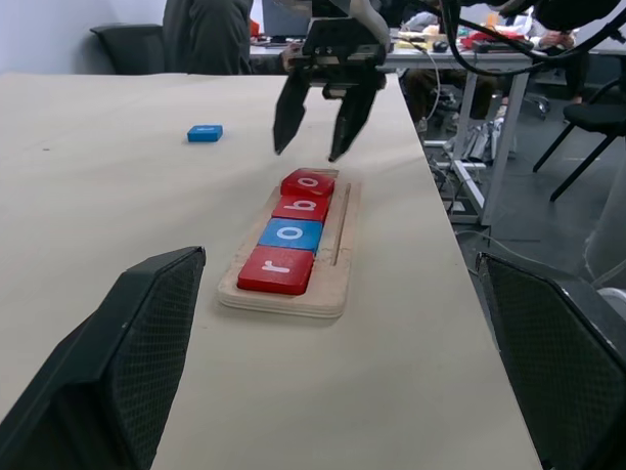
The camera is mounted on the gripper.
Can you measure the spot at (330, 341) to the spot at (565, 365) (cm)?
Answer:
10.5 cm.
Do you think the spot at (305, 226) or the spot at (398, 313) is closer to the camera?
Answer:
The spot at (398, 313).
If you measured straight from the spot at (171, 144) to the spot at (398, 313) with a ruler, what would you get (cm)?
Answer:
30.0 cm.
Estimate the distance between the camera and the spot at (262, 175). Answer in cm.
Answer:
31.0 cm.
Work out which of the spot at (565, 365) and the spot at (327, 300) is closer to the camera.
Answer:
The spot at (565, 365).
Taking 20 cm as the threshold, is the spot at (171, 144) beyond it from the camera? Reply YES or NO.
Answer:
YES.
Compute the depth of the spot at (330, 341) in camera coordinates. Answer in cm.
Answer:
16.5 cm.
